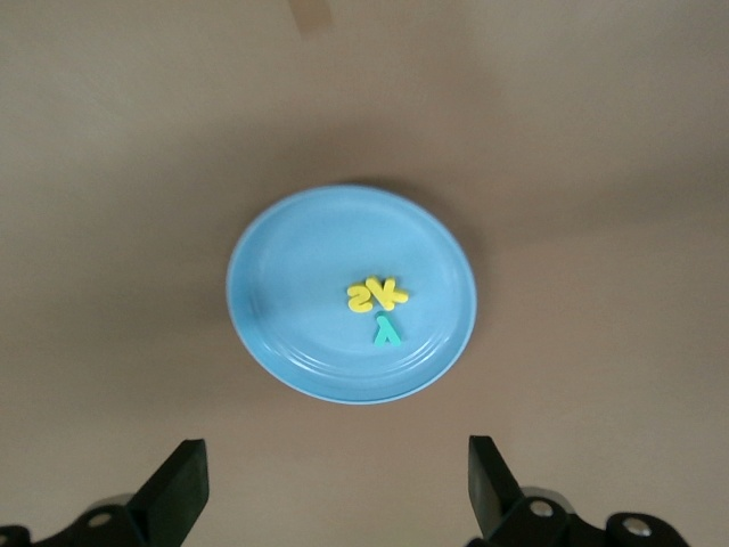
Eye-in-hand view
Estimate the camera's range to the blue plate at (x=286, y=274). It's roughly 14.4 in from the lens.
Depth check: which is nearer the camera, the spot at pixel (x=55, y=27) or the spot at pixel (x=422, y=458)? It looks like the spot at pixel (x=55, y=27) is nearer.
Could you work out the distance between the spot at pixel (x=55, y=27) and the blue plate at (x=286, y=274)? Around 9.1 in.
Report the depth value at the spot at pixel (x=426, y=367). 15.1 in from the camera.
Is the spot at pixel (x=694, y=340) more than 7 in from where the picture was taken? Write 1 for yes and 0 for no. 1
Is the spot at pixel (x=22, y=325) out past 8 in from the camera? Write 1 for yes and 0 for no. 1
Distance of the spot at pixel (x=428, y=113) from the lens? Roughly 12.1 in.
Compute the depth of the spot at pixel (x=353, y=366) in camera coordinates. That's 15.8 in.
